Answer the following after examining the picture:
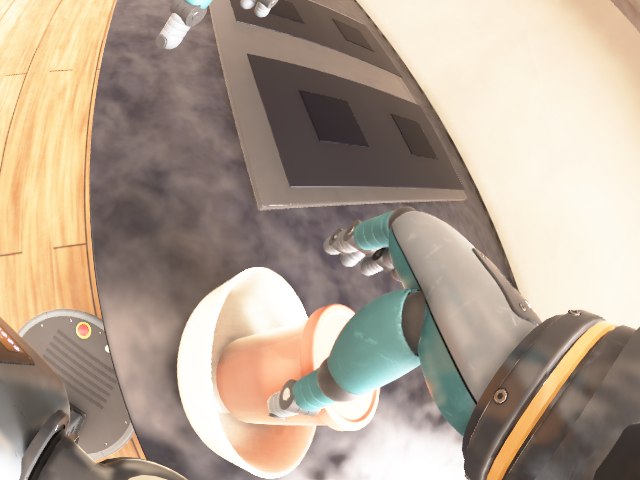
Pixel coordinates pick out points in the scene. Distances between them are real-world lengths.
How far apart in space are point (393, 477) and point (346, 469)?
7.5cm

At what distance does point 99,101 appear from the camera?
0.25 meters

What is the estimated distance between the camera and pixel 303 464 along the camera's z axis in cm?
23.2

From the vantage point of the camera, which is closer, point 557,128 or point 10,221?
point 557,128

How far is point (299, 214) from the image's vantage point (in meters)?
0.35

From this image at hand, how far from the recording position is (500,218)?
2.131ft

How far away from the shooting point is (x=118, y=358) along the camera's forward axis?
0.618 feet

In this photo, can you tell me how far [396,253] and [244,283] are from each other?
131mm

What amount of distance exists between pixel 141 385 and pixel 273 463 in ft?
0.38

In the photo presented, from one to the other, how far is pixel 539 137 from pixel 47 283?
5.029 feet

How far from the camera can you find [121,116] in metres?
0.26

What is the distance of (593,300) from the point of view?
474 millimetres

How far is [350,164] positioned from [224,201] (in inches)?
7.51

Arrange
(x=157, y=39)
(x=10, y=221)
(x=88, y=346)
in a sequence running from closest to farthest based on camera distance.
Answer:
(x=157, y=39) < (x=88, y=346) < (x=10, y=221)

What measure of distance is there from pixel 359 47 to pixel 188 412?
2.507ft

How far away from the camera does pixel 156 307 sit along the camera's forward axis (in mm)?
222

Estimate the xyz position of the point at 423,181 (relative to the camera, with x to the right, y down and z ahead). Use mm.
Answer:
(184, -104, 515)

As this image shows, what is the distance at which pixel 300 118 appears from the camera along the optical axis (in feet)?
1.28

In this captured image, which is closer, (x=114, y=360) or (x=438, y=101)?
(x=114, y=360)

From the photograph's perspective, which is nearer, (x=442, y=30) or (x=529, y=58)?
(x=529, y=58)

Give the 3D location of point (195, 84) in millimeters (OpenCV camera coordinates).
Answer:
(-159, -199, 333)

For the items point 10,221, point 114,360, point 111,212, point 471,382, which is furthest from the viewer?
point 10,221

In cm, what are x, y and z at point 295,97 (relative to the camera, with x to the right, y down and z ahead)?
(-3.5, -20.5, 40.5)
